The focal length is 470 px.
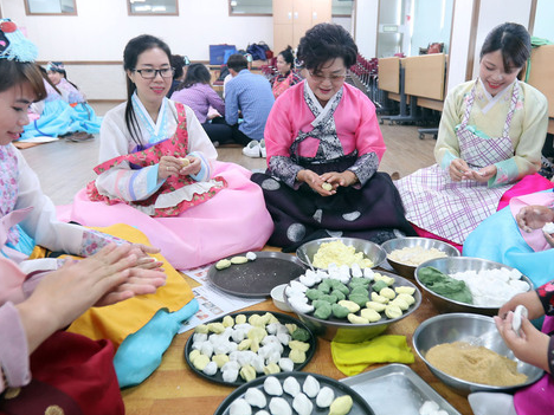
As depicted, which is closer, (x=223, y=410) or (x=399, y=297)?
(x=223, y=410)

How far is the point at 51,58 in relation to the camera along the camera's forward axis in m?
12.0

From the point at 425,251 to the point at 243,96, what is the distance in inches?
147

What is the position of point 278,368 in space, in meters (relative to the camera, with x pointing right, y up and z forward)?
(0.01, -0.45, 1.30)

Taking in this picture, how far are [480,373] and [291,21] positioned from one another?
1099 centimetres

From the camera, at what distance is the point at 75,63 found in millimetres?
11956

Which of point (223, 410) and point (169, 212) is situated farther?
point (169, 212)

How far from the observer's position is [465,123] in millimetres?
2465

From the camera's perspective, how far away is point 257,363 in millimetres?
1306

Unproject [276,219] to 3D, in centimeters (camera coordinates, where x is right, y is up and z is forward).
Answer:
(0, -6, 239)

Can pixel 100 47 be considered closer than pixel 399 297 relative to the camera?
No

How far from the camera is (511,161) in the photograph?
231 cm

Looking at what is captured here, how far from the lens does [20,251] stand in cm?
165

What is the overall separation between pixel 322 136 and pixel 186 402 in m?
1.52

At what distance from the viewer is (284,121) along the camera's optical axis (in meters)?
2.41

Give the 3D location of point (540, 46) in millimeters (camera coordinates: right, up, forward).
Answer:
(2005, 1219, 3559)

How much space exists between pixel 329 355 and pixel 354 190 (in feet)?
3.69

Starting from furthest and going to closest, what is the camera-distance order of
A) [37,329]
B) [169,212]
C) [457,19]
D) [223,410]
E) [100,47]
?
[100,47], [457,19], [169,212], [223,410], [37,329]

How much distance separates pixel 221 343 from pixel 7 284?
2.00 ft

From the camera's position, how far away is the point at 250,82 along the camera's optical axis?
17.1 feet

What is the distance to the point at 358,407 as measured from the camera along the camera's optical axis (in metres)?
1.10

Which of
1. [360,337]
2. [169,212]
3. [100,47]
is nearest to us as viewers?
[360,337]

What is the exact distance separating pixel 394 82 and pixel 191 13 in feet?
19.4
